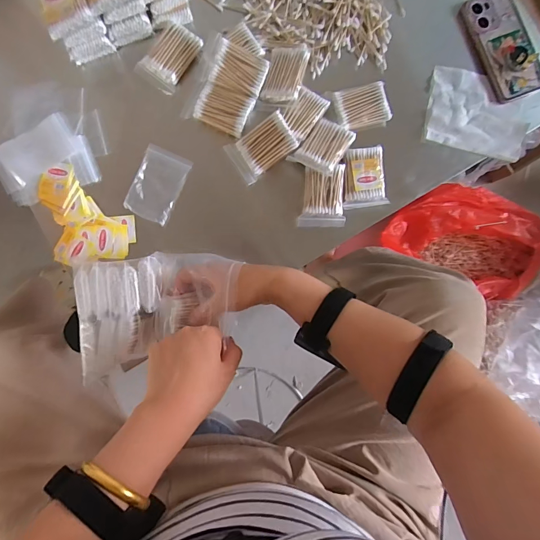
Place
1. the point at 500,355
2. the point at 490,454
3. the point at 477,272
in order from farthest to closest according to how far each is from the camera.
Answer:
the point at 477,272 > the point at 500,355 > the point at 490,454

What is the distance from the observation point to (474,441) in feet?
0.886

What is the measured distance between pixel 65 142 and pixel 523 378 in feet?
3.320

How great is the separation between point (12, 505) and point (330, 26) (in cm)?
71.4

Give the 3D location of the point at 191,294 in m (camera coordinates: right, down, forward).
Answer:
(-0.096, 0.029, 0.443)

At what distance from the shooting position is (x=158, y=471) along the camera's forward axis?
31.3cm

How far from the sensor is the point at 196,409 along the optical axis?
34.7 cm

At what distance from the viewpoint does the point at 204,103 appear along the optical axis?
0.499 m

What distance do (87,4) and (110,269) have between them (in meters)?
0.321

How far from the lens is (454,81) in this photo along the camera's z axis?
1.785ft

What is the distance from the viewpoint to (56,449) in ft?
1.348

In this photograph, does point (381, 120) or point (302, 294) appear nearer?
point (302, 294)

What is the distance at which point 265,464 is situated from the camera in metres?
0.401

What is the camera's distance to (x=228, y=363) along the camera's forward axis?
0.389 m

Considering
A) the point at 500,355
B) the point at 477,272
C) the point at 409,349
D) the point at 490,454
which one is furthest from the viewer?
the point at 477,272

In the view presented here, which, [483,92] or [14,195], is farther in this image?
[483,92]

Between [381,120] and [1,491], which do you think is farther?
[381,120]

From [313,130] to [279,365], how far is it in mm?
651

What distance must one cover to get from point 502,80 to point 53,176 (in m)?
0.660

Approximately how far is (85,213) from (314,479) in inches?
17.28

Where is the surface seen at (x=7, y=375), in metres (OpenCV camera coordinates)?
(-0.320, 0.128, 0.437)

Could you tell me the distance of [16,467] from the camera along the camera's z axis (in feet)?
1.303

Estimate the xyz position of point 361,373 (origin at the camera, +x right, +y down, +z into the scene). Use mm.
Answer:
(88, 100, 359)
